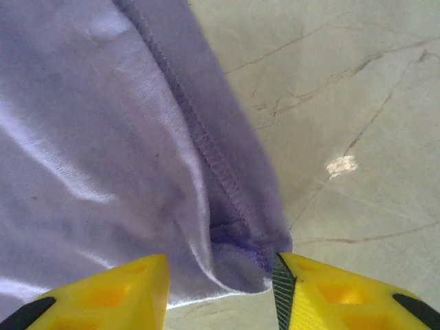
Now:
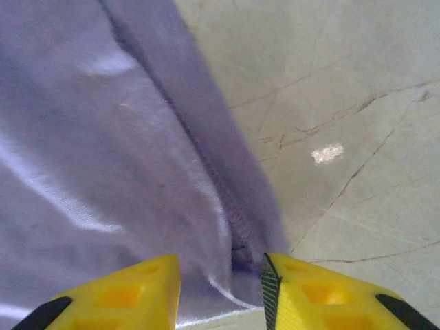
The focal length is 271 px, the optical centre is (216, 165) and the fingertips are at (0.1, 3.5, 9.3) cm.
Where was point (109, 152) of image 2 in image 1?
[104, 118]
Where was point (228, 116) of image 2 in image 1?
[221, 82]
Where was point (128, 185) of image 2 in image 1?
[124, 153]
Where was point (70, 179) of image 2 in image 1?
[67, 144]
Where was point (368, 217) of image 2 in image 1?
[369, 191]
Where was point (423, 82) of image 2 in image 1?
[420, 42]
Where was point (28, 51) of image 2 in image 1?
[30, 15]
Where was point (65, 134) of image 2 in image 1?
[62, 97]
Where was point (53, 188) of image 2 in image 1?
[51, 153]
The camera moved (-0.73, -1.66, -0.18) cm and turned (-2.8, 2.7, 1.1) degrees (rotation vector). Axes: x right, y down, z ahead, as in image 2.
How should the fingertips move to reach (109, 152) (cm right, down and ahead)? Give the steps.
Match in image 1: (104, 118)
Lens distortion: small
With the camera's turn undone = (104, 118) rotated by (2.8, -2.7, -1.1) degrees = (87, 105)
Parallax in y = 105 - 152 = -47 px
Pixels from centre = 105 - 165 = -60 px
Depth = (focal length * move down - pixels from centre * move ahead) / parallax = (271 * (-1.66) - (-60) * (-0.18)) / (-47) = (-449.86 - 10.8) / (-47) = -460.66 / (-47) = 9.8 cm
Right of the camera = (x - centre x) * depth / focal length = (109 - 216) * 9.8 / 271 = -3.9 cm
Down from the camera = (y - centre y) * depth / focal length = (152 - 165) * 9.8 / 271 = -0.5 cm
From the fingertips = (right, down, depth) - fingertips = (-3.9, -0.5, 9.8) - (0.1, 3.5, 9.3) = (-4.0, -4.0, 0.5) cm
Between the fingers? no
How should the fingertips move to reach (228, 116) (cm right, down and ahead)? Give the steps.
Match in image 1: (221, 82)
Lens distortion: small
With the camera's turn undone = (221, 82) rotated by (2.8, -2.7, -1.1) degrees = (206, 67)
Parallax in y = 67 - 116 = -49 px
Pixels from centre = 67 - 165 = -98 px
Depth = (focal length * move down - pixels from centre * move ahead) / parallax = (271 * (-1.66) - (-98) * (-0.18)) / (-49) = (-449.86 - 17.64) / (-49) = -467.5 / (-49) = 9.5 cm
Right of the camera = (x - centre x) * depth / focal length = (228 - 216) * 9.5 / 271 = 0.4 cm
Down from the camera = (y - centre y) * depth / focal length = (116 - 165) * 9.5 / 271 = -1.7 cm
From the fingertips = (right, down, depth) - fingertips = (0.4, -1.7, 9.5) - (0.1, 3.5, 9.3) = (0.3, -5.2, 0.2) cm
Between the fingers? no
